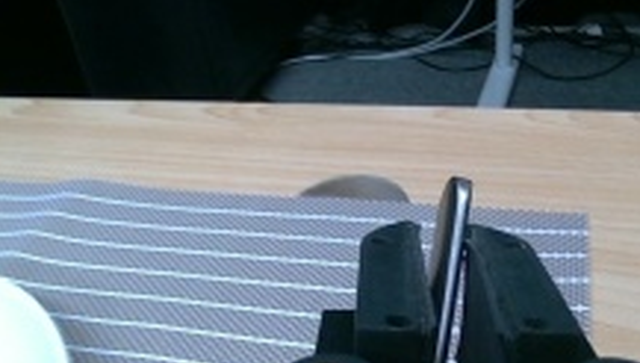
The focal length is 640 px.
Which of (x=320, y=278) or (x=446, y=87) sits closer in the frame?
(x=320, y=278)

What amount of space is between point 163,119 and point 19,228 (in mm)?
94

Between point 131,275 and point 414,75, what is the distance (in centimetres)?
154.1

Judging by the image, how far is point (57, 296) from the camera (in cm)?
24.3

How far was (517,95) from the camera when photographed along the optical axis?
154.6 cm

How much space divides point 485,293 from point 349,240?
6.23 inches

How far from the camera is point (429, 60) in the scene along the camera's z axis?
178.3 cm

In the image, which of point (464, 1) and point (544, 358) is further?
point (464, 1)

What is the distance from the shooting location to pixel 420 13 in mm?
1901

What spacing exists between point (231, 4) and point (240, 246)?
1364 mm

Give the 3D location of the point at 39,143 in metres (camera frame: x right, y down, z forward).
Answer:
(-0.143, -0.019, 0.350)

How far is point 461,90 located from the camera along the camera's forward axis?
1607 mm

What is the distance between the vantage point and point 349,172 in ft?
0.921

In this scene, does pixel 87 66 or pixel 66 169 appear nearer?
pixel 66 169

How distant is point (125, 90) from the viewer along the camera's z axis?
151.5 cm

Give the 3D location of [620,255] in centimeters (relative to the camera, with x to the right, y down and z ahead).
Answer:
(10.4, 2.5, 21.0)

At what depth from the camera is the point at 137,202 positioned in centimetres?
28.7
